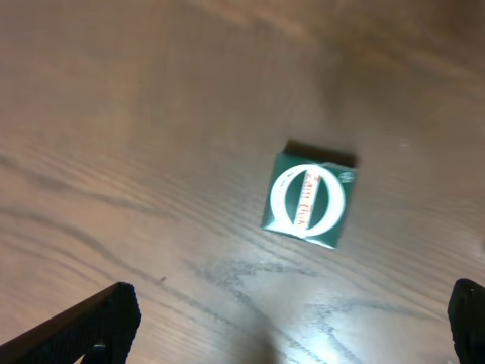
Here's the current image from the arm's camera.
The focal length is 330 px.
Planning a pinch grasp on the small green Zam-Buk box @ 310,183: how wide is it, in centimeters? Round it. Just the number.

6

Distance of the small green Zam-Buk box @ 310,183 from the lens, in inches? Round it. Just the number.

10

